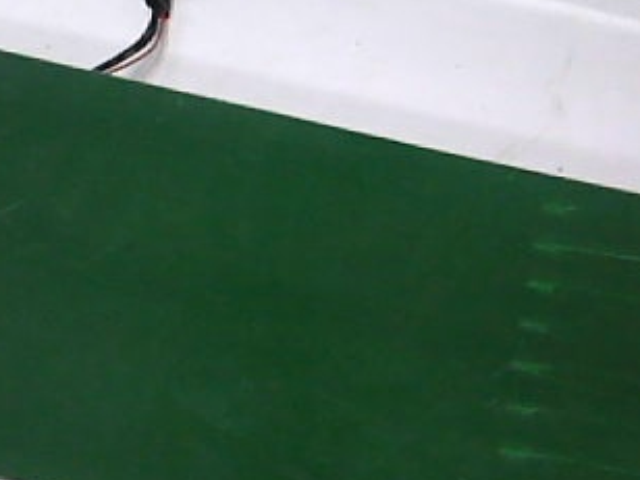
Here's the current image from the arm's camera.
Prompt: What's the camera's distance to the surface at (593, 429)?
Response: 30.1 centimeters

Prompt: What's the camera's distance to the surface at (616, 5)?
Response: 48.9 centimeters

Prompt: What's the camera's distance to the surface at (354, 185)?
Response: 34.4 centimeters

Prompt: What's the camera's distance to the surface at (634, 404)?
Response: 30.6 centimeters

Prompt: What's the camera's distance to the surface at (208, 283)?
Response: 32.3 centimeters

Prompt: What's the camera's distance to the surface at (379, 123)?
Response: 44.6 centimeters

